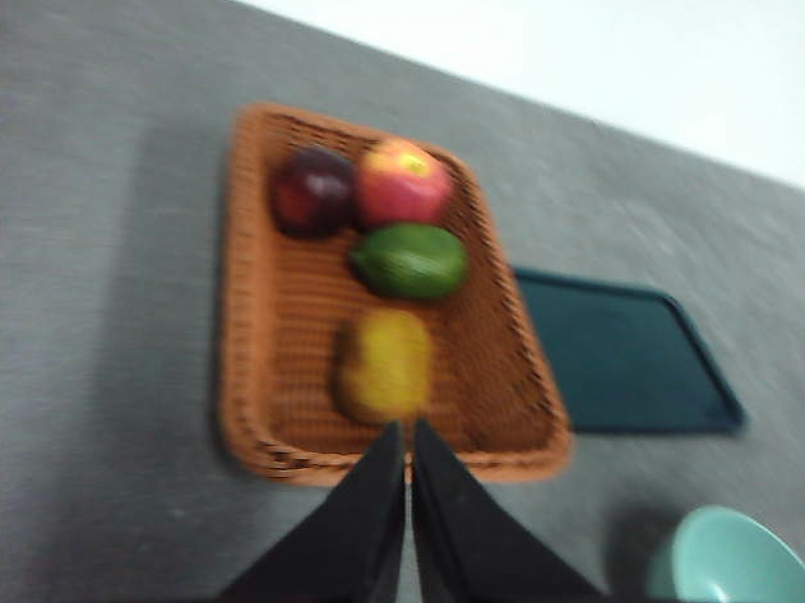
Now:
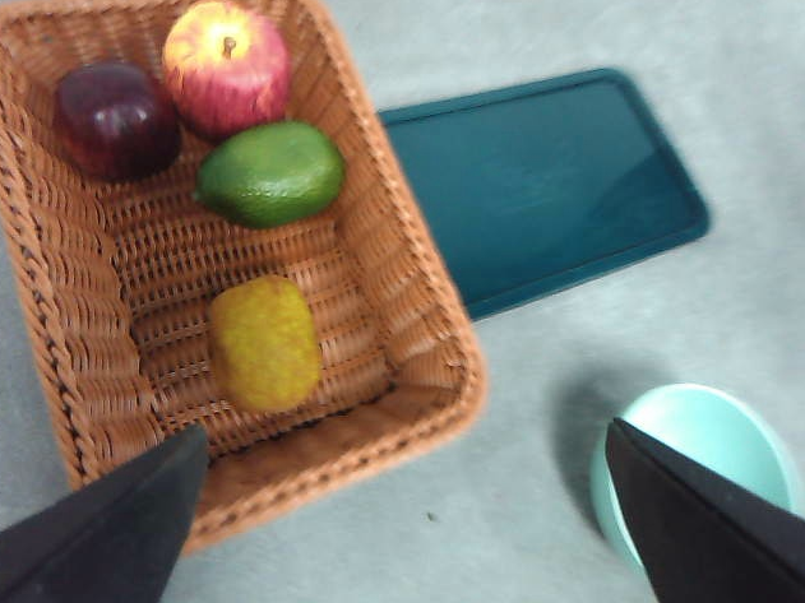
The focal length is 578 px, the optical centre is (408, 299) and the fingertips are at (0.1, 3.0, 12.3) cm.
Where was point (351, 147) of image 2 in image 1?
[475, 257]
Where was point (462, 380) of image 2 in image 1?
[547, 436]
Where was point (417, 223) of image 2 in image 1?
[522, 316]
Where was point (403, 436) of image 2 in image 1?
[494, 459]
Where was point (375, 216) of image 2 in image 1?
[484, 308]
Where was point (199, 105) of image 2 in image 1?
[379, 195]
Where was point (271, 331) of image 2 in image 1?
[402, 345]
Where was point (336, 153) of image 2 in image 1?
[466, 256]
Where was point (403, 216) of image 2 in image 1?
[511, 307]
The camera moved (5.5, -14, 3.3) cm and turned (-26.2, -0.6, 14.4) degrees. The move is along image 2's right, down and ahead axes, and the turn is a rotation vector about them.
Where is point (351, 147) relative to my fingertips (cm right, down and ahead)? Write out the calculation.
In image 1: (475, 257)
Lens distortion: small
Without the rotation = (475, 257) rotated by (26.2, 0.6, -14.4) degrees = (441, -57)
Parallax in y = -57 - 147 = -204 px
Pixels from centre = -57 - 299 = -356 px
Depth = (focal length · move down - pixels from centre · move ahead) / parallax = (578 · (-14) - (-356) · 3.3) / (-204) = (-8092 - (-1174.8)) / (-204) = -6917.2 / (-204) = 33.9 cm
Right of the camera = (x - centre x) · depth / focal length = (351 - 408) · 33.9 / 578 = -3.3 cm
Down from the camera = (y - centre y) · depth / focal length = (147 - 299) · 33.9 / 578 = -8.9 cm
From the fingertips = (right, down, depth) - fingertips = (-3.3, -8.9, 33.9) - (0.1, 3.0, 12.3) = (-3.4, -11.9, 21.6) cm
Is that point where the fingertips would close? no
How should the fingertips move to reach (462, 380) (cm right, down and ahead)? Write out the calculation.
In image 1: (547, 436)
Lens distortion: small
Without the rotation = (547, 436) rotated by (26.2, 0.6, -14.4) degrees = (551, 129)
Parallax in y = 129 - 380 = -251 px
Pixels from centre = 129 - 299 = -170 px
Depth = (focal length · move down - pixels from centre · move ahead) / parallax = (578 · (-14) - (-170) · 3.3) / (-251) = (-8092 - (-561)) / (-251) = -7531 / (-251) = 30.0 cm
Right of the camera = (x - centre x) · depth / focal length = (462 - 408) · 30.0 / 578 = 2.8 cm
Down from the camera = (y - centre y) · depth / focal length = (380 - 299) · 30.0 / 578 = 4.2 cm
From the fingertips = (right, down, depth) - fingertips = (2.8, 4.2, 30.0) - (0.1, 3.0, 12.3) = (2.7, 1.2, 17.7) cm
Is that point where the fingertips would close? no
